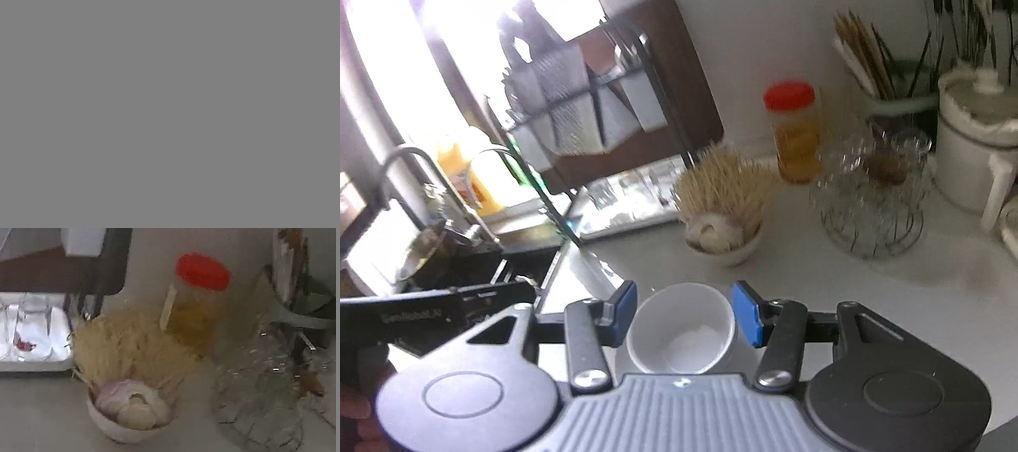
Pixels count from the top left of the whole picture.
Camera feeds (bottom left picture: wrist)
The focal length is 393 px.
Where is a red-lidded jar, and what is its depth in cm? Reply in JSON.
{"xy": [199, 297], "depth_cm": 59.8}
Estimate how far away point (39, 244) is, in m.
0.435
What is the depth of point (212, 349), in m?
0.691
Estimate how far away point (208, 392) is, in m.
0.630
